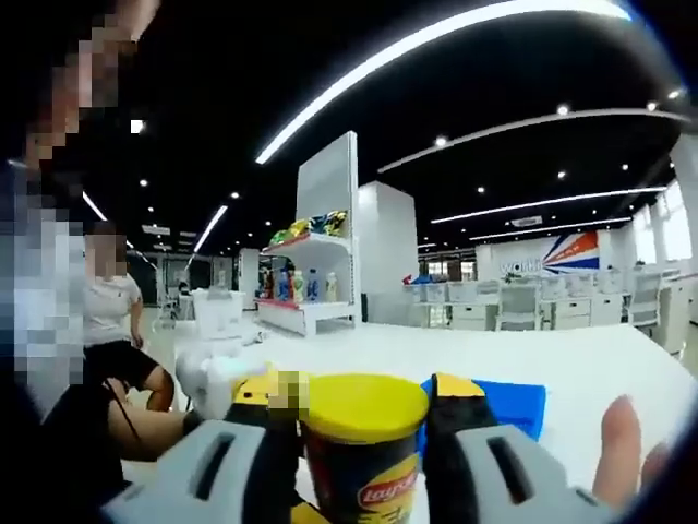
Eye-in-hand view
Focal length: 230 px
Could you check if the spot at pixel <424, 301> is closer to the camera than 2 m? no
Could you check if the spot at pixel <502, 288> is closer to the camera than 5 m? yes
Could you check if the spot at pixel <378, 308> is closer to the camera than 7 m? yes
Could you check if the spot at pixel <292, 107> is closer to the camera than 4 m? yes
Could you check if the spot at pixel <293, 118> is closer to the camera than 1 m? no
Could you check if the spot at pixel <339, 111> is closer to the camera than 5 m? yes
